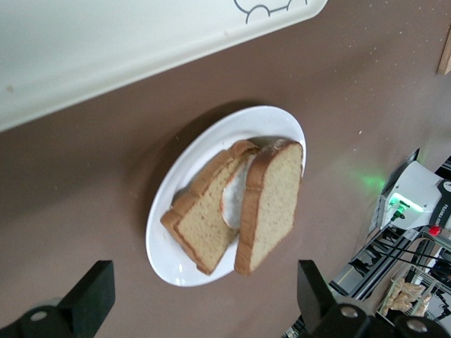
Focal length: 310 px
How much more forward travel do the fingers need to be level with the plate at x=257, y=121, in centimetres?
Approximately 16.5 cm.
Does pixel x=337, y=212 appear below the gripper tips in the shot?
No.
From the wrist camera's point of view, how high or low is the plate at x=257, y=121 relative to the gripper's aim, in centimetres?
Up 7.6 cm.
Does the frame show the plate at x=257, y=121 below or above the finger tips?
Above.
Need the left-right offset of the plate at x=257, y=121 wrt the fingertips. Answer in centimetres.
Right 4.2 cm.
